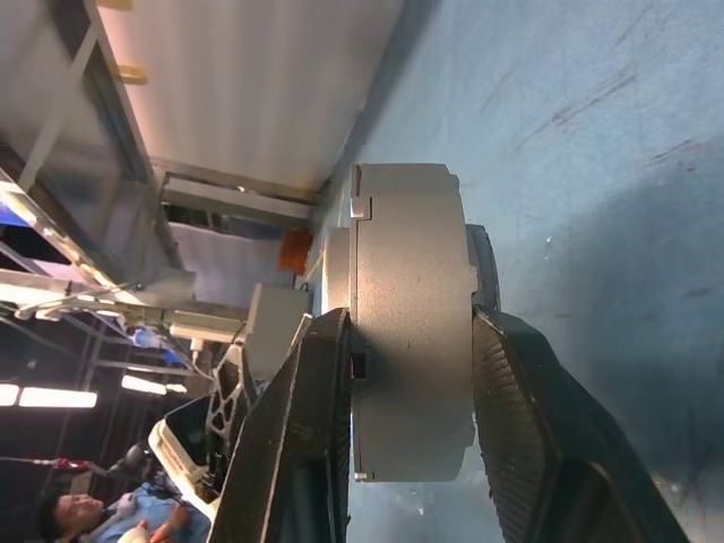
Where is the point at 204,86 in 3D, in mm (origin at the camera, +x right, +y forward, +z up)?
(-267, 773, 323)

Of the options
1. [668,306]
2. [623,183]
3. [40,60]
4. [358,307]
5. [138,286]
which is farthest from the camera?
[138,286]

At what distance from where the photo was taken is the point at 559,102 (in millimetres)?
218

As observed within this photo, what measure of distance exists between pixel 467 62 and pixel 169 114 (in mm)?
684

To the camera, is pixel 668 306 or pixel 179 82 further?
pixel 179 82

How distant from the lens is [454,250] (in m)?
0.10

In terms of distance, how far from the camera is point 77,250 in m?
0.69

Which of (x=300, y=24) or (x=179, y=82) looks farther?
(x=179, y=82)

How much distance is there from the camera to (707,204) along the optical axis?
0.13m

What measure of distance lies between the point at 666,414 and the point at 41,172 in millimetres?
631

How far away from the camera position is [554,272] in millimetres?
194

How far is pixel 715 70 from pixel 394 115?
0.42 m

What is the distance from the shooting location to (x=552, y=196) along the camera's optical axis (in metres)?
0.21

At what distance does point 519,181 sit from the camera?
0.787ft

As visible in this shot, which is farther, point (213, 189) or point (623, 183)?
point (213, 189)

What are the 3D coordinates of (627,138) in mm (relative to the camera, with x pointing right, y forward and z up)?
(103, 167, 50)

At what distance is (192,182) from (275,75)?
0.39m

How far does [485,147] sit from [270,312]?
696 millimetres

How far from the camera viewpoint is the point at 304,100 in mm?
778

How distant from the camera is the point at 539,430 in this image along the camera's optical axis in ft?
0.20

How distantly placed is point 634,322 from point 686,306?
0.02 m

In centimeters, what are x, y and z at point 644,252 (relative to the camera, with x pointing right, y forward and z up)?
(9.7, 14.8, 0.6)

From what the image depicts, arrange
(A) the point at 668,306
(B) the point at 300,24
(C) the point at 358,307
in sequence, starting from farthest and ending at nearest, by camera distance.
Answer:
(B) the point at 300,24 → (A) the point at 668,306 → (C) the point at 358,307
